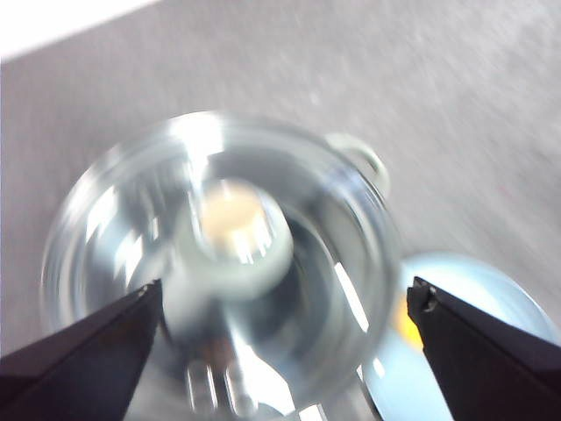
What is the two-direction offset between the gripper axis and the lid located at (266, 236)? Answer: 0.012 m left, 0.026 m down
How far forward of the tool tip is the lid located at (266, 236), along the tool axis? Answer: 0.103 m
